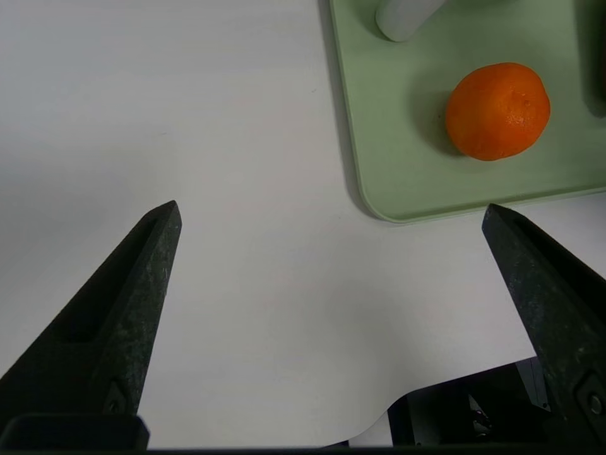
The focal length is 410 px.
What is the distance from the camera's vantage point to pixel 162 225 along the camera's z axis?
108 mm

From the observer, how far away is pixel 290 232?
32.2cm

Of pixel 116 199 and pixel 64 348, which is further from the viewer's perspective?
pixel 116 199

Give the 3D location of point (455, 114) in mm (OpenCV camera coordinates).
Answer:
(119, -88, 319)

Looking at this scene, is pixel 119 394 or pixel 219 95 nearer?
pixel 119 394

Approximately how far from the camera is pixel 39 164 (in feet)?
0.932

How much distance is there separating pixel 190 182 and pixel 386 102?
175mm

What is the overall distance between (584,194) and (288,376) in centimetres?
32.6

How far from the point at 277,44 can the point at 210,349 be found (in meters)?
0.244

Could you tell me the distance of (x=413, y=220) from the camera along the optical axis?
33.0 centimetres

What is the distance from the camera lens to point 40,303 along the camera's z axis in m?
0.279

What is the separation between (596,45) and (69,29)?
1.556 ft

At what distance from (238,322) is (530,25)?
1.251ft

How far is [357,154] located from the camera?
0.330m

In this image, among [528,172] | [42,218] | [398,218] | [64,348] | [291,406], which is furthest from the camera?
[528,172]

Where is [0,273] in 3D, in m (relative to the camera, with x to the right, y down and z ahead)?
(-0.206, 0.032, 0.275)

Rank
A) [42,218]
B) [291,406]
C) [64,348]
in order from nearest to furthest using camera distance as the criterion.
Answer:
[64,348]
[42,218]
[291,406]

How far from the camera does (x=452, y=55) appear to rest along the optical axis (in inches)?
14.29

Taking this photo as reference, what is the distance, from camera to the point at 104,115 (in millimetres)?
295

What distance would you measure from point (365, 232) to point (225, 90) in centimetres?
15.8

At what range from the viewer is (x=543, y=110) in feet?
0.979

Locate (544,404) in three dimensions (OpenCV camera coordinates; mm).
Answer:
(281, 206, 468)
